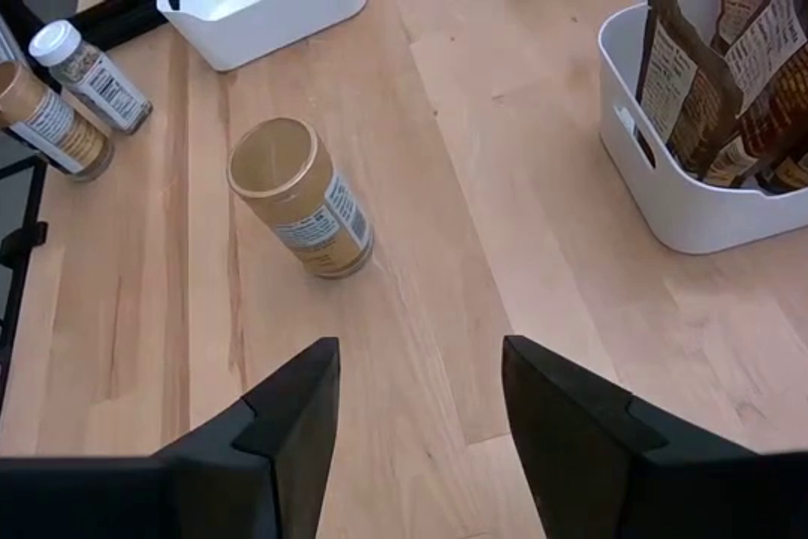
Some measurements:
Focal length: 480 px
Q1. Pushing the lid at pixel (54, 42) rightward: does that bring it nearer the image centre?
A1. yes

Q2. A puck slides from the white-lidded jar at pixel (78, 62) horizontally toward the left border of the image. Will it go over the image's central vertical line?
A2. no

